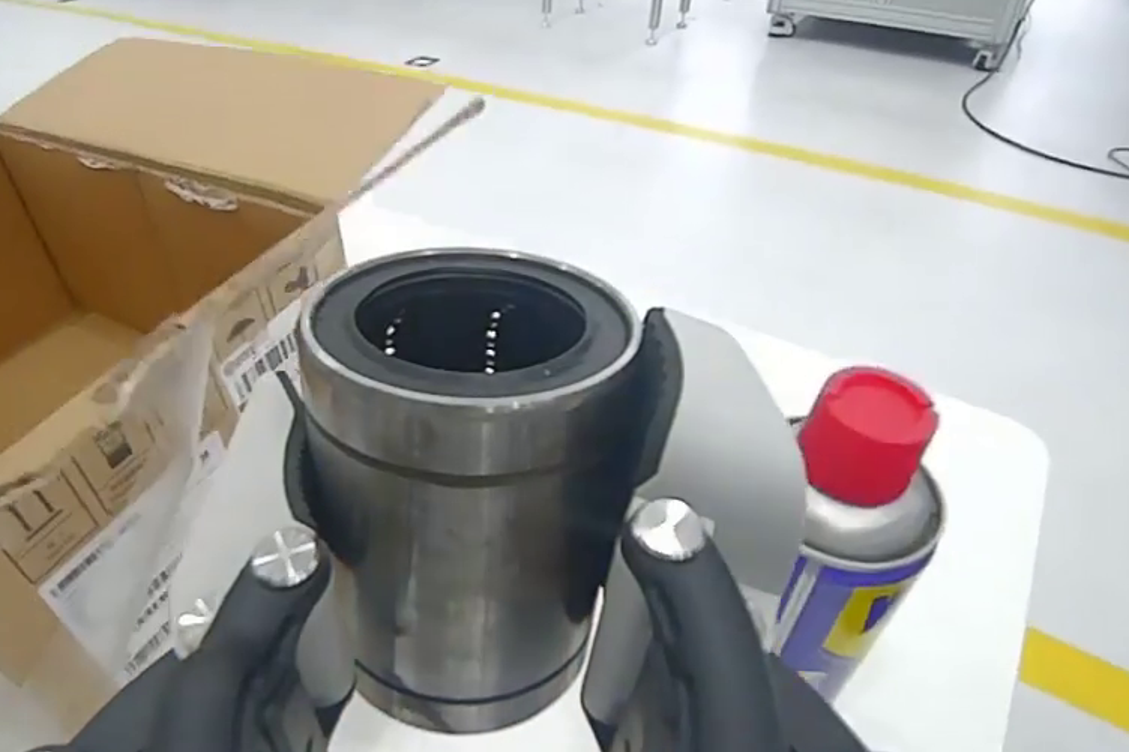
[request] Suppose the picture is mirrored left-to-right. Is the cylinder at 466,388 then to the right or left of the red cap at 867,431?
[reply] Right
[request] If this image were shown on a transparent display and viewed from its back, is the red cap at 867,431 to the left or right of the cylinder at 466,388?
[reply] Left
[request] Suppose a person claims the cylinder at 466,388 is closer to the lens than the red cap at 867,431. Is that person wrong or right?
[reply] Right
